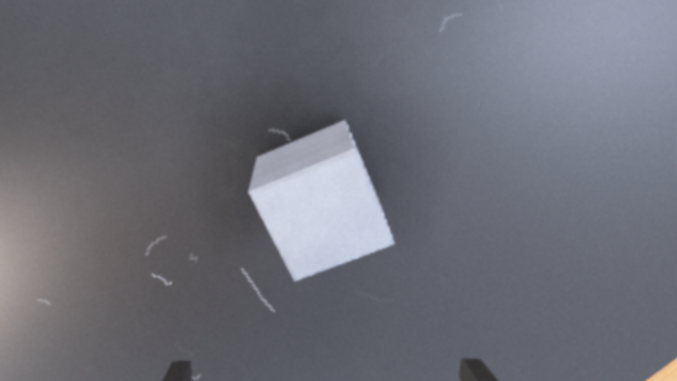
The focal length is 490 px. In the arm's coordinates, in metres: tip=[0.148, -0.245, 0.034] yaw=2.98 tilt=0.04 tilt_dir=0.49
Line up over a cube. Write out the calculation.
Cube: at (318, 202)
Spot straight below the gripper: (320, 282)
Gap right in the picture ≈ -0.002 m
Gap up in the picture ≈ 0.039 m
Picture right, in the arm's axes = (cos(yaw), sin(yaw)) = (cos(2.98), sin(2.98)) = (-0.987, 0.161)
Picture up, in the arm's axes = (-sin(yaw), cos(yaw)) = (-0.161, -0.987)
Move = gap right × picture right + gap up × picture up = -0.002 × (-0.987, 0.161) + 0.039 × (-0.161, -0.987) = (-0.004, -0.039) m
Target = tip + move = (0.148, -0.245) + (-0.004, -0.039) = (0.144, -0.284) m
Length of the move = √((-0.004)² + (-0.039)²) = 0.039 m
Already lined up (within 0.02 m)? 0.039 ≥ 0.02, so no
